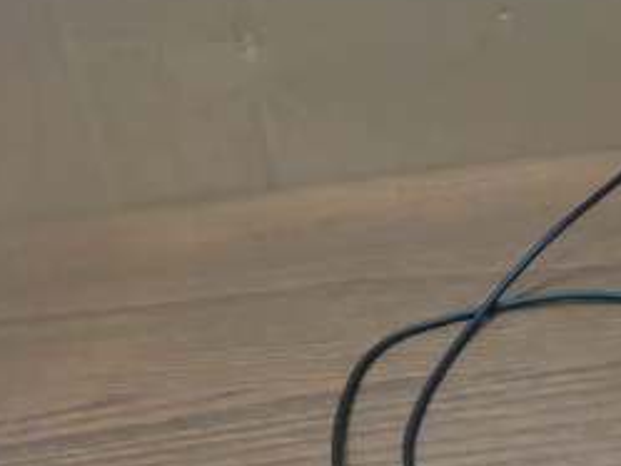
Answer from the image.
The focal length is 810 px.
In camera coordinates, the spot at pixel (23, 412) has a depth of 45.8 centimeters.
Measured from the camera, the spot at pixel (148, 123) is 65.8 centimeters away.
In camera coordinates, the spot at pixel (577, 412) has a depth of 36.0 centimeters.
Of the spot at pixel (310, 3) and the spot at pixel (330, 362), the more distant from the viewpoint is the spot at pixel (310, 3).
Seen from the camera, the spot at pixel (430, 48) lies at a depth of 58.9 centimeters.
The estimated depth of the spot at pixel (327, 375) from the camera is 42.6 centimeters.
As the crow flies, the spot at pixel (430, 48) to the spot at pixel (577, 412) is 31.8 centimeters.
